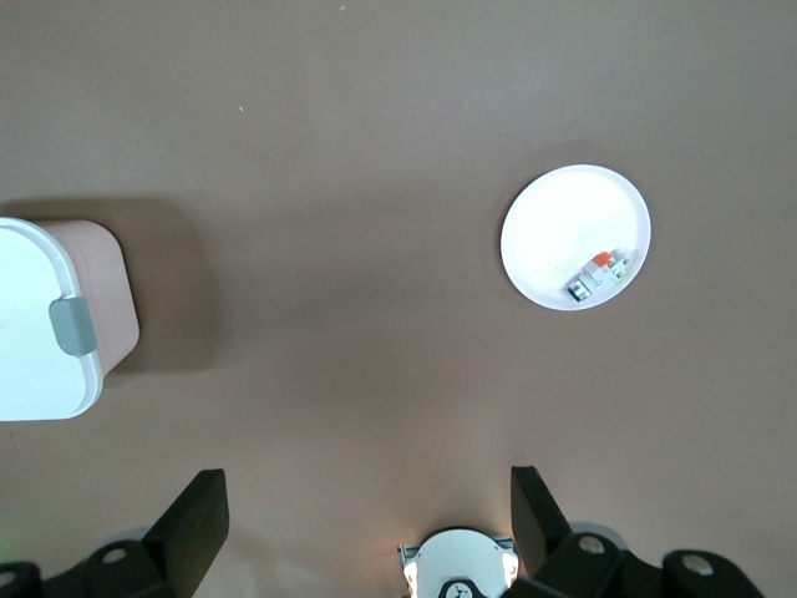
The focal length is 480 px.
Width of the white plate at x=582, y=211 please. (in centimeters)
Answer: 18.4 cm.
